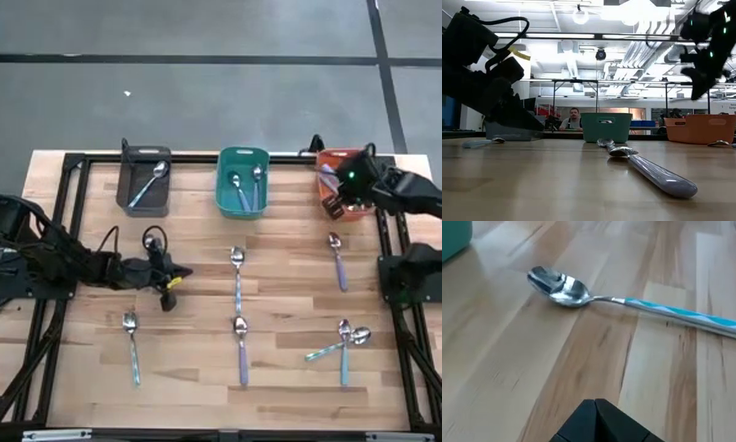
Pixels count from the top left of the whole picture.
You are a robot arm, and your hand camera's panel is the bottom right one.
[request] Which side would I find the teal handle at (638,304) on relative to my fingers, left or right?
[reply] right
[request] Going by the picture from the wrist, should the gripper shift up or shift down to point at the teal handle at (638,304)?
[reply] up
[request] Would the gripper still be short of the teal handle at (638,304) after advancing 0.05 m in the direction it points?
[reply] yes
